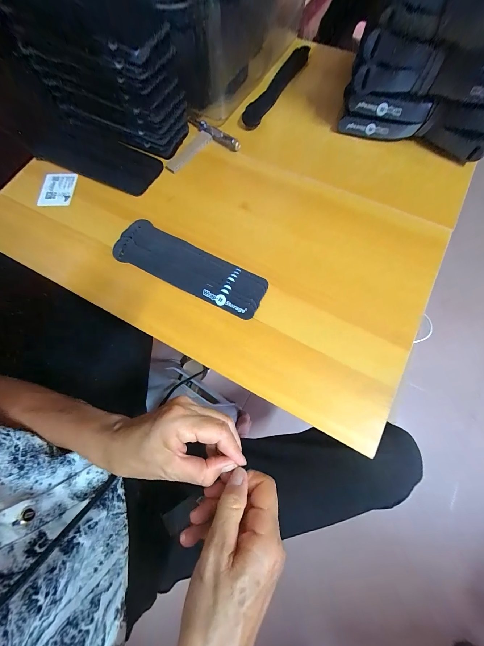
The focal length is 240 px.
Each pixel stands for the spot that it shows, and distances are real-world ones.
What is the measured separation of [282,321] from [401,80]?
33.4cm

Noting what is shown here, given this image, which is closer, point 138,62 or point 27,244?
point 138,62

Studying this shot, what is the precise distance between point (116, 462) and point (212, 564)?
0.11 metres

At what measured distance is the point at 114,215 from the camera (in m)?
0.34

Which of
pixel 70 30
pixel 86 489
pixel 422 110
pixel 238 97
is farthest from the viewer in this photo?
pixel 238 97

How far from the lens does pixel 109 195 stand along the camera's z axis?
0.35 metres

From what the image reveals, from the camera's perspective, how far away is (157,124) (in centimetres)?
34.0

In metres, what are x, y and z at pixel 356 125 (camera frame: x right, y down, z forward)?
(0.168, -0.291, 0.353)

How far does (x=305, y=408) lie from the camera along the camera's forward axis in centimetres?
25.3

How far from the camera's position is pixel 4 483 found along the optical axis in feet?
0.65

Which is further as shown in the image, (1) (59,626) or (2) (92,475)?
(2) (92,475)

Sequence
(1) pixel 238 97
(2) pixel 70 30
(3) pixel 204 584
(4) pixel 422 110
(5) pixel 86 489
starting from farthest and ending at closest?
(1) pixel 238 97, (4) pixel 422 110, (2) pixel 70 30, (5) pixel 86 489, (3) pixel 204 584

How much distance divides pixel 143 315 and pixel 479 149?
50.2 centimetres

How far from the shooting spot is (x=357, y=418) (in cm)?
24.9

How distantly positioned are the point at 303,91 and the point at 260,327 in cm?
46.7

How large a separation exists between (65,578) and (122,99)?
514 millimetres

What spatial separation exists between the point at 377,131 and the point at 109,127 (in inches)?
16.04

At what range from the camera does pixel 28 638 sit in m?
0.14

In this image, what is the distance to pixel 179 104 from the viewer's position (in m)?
0.35

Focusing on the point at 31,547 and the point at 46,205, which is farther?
the point at 46,205

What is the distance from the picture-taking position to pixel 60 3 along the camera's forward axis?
0.812ft

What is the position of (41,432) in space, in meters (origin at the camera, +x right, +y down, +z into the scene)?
(-0.193, 0.105, 0.231)

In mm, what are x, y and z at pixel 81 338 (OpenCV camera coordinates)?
(-316, 30, 472)
